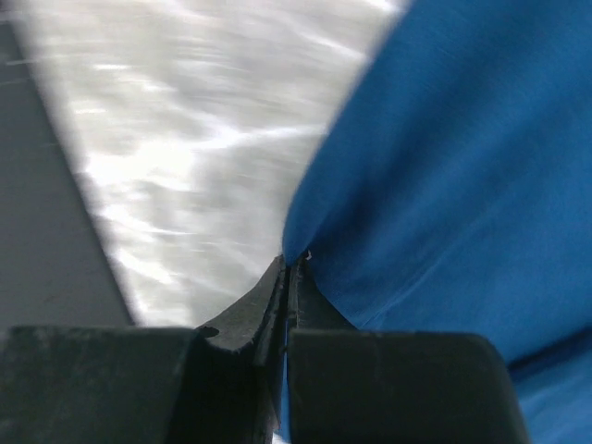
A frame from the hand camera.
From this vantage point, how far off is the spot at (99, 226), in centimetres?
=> 15.4 centimetres
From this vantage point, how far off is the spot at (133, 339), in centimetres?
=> 3.3 centimetres
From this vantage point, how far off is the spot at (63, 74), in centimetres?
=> 12.0 centimetres
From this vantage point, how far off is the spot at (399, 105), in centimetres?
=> 11.0 centimetres
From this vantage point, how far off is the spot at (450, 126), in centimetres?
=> 10.9 centimetres
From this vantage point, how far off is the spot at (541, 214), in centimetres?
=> 12.1 centimetres
